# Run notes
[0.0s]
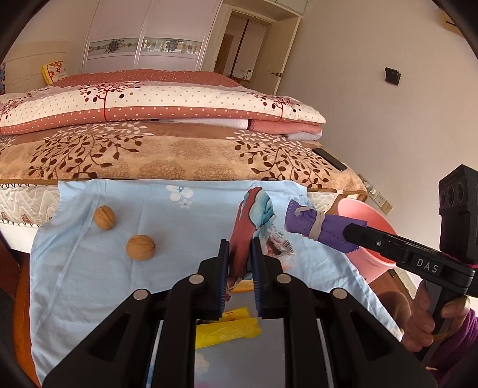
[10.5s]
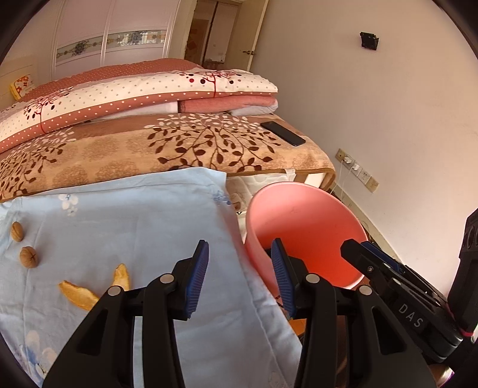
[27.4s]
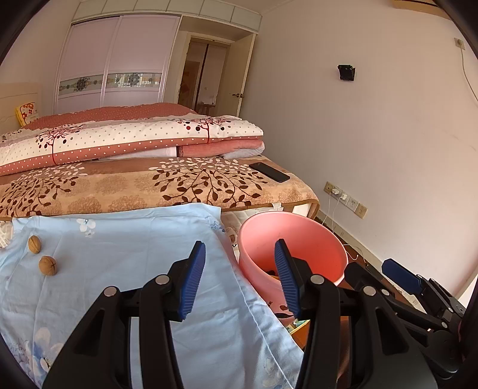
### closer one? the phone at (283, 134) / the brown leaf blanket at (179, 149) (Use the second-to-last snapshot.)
the brown leaf blanket

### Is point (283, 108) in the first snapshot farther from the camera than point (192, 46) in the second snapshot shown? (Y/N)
N

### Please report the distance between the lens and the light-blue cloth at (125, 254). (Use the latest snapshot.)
26.2 centimeters

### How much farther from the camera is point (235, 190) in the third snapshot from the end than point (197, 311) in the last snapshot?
14.5 centimeters

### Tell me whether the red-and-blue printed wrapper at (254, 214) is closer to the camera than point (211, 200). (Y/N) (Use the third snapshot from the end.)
Y

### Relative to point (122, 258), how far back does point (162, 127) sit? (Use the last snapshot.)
30.3 centimeters

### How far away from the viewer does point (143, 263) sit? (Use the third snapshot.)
25.8 centimeters

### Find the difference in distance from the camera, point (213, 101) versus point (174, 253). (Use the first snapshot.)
29.3 centimeters

